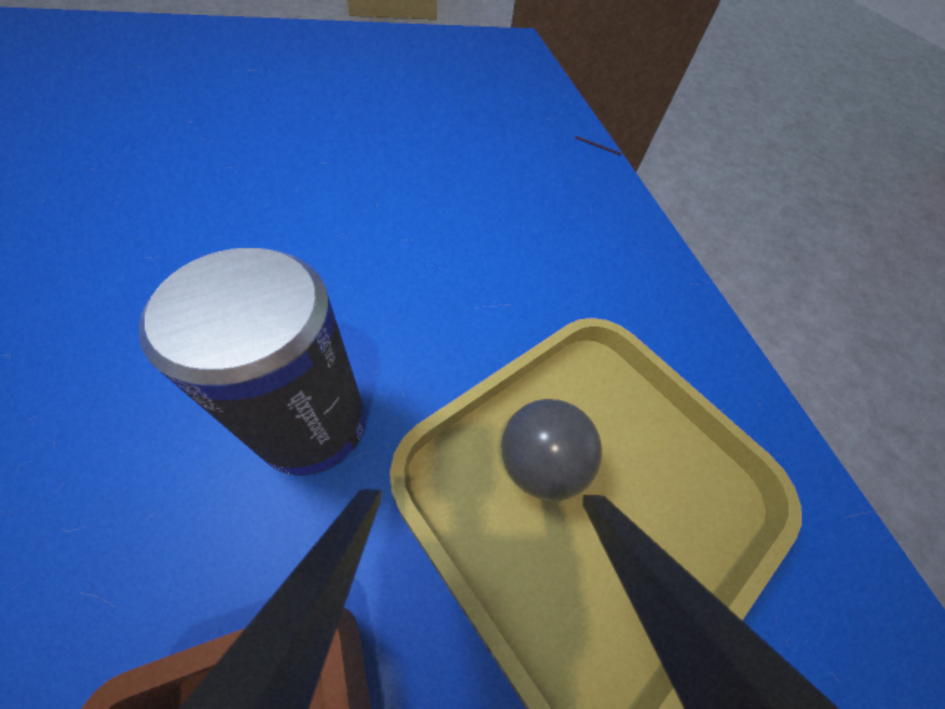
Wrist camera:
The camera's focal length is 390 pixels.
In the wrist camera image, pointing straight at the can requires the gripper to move up.
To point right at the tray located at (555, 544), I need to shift 46 mm to the right and 69 mm down.
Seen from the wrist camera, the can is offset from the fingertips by 78 mm to the left.
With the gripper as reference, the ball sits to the right.
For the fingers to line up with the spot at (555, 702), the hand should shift 37 mm to the right.
